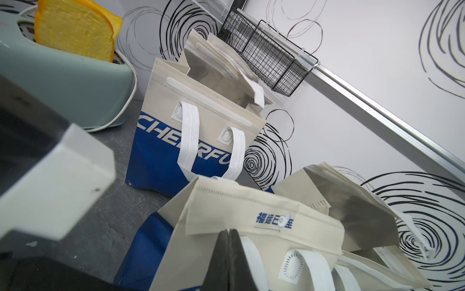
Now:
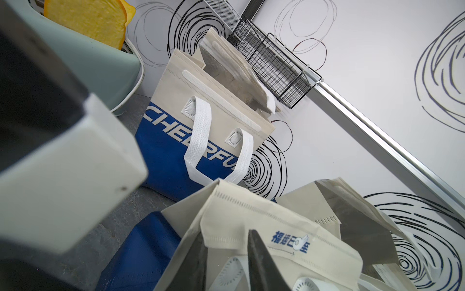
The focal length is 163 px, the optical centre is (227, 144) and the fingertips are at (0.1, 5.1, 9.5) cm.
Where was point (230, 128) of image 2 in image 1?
[221, 127]
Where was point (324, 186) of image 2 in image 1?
[313, 172]
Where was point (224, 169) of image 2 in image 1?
[220, 167]
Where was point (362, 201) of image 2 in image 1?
[352, 184]
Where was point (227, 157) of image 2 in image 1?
[222, 155]
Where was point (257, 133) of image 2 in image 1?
[248, 128]
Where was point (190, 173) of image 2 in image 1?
[186, 175]
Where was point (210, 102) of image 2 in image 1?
[198, 105]
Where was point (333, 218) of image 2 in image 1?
[323, 202]
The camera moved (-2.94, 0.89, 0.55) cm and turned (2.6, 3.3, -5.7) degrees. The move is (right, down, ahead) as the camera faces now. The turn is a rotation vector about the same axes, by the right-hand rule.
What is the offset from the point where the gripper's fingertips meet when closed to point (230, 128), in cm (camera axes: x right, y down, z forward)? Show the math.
In image 1: (221, 127)
Lens distortion: small
With the camera's turn undone = (221, 127) rotated by (-2.6, -3.3, 5.7) degrees = (213, 133)
Disparity in x = 213 - 230 = -17 px
Pixels from centre = 213 - 227 = -14 px
Depth = (focal length * move right - pixels from centre * move ahead) / disparity = (163 * (-2.94) - (-14) * 0.55) / (-17) = (-479.22 - (-7.7)) / (-17) = -471.52 / (-17) = 27.7 cm
Right of the camera = (x - centre x) * depth / focal length = (230 - 227) * 27.7 / 163 = 0.5 cm
Down from the camera = (y - centre y) * depth / focal length = (128 - 144) * 27.7 / 163 = -2.7 cm
Offset = (right, down, depth) - fingertips = (0.5, -2.7, 27.7) - (0.1, 5.1, 9.5) = (0.4, -7.8, 18.2) cm
Would closing now pinch that exact spot? no
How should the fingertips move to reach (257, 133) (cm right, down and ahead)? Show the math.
In image 1: (248, 128)
Lens distortion: small
With the camera's turn undone = (248, 128) rotated by (-2.6, -3.3, 5.7) degrees = (240, 137)
Disparity in x = 240 - 257 = -17 px
Pixels from centre = 240 - 227 = 13 px
Depth = (focal length * move right - pixels from centre * move ahead) / disparity = (163 * (-2.94) - 13 * 0.55) / (-17) = (-479.22 - 7.15) / (-17) = -486.37 / (-17) = 28.6 cm
Right of the camera = (x - centre x) * depth / focal length = (257 - 227) * 28.6 / 163 = 5.3 cm
Down from the camera = (y - centre y) * depth / focal length = (133 - 144) * 28.6 / 163 = -1.9 cm
Offset = (right, down, depth) - fingertips = (5.3, -1.9, 28.6) - (0.1, 5.1, 9.5) = (5.2, -7.0, 19.1) cm
Would closing now pinch that exact spot? no
